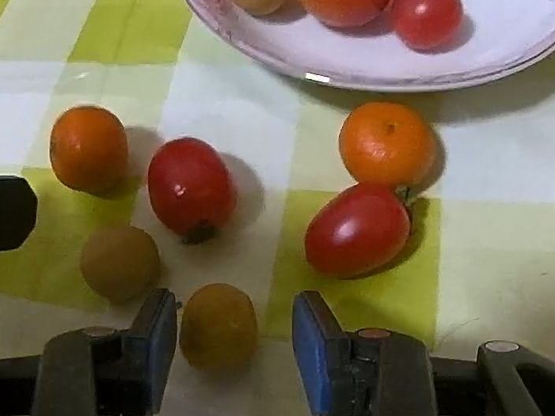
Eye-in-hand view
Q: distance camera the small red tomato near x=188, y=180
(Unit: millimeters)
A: The small red tomato near x=188, y=180 sits about 196 millimeters away.
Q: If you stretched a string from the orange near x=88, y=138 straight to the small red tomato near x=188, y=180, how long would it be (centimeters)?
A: About 4.2 centimeters.
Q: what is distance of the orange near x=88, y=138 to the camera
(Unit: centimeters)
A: Around 20.9 centimeters.
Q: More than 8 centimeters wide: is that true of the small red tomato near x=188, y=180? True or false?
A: false
